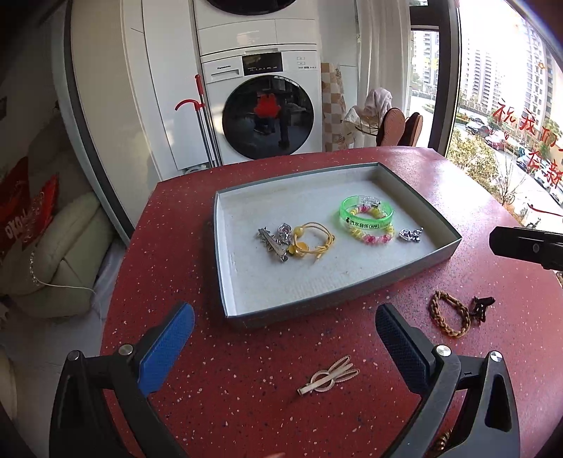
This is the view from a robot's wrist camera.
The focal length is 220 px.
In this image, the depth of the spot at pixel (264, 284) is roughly 0.233 meters.
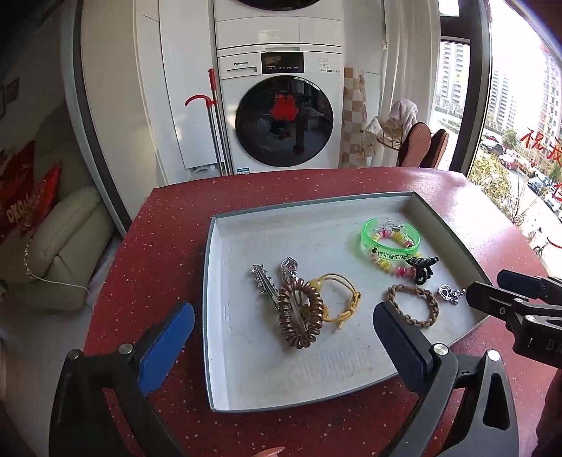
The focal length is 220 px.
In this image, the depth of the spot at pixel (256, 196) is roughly 0.344 meters.
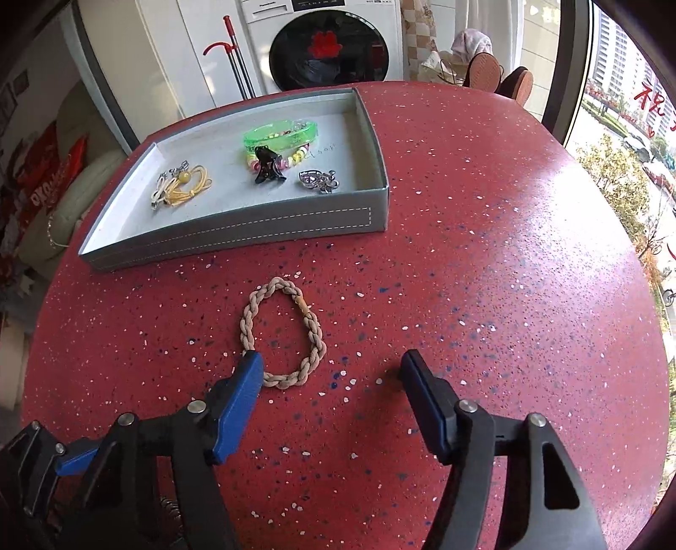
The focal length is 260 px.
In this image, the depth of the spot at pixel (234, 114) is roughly 0.258 meters.
